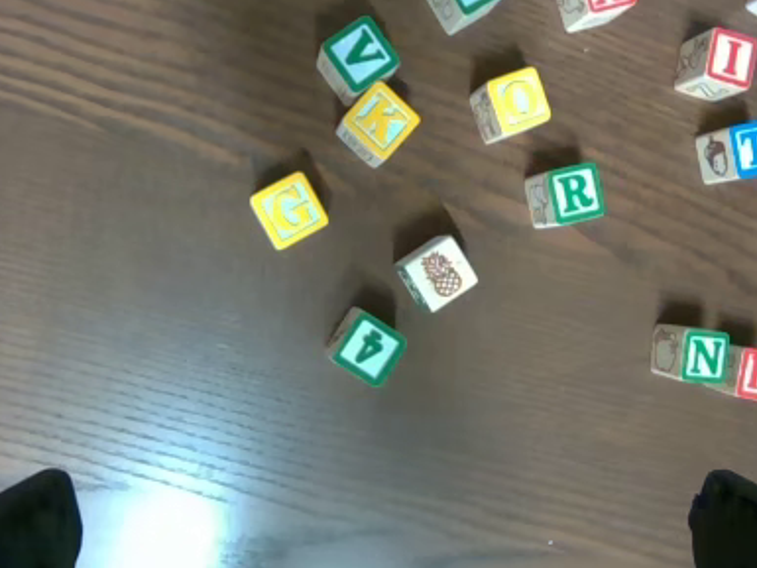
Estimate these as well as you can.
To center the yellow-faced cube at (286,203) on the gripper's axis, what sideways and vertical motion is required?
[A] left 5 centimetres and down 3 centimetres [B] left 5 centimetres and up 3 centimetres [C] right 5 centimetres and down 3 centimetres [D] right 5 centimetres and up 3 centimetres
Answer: A
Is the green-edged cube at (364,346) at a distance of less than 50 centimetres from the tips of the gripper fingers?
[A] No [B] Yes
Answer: B
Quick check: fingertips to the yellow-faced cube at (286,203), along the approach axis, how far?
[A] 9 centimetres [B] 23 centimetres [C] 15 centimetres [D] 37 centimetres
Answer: B
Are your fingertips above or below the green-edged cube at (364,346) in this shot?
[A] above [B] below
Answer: B
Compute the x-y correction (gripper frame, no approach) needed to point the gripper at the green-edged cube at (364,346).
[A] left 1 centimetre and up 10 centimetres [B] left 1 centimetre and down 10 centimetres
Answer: B
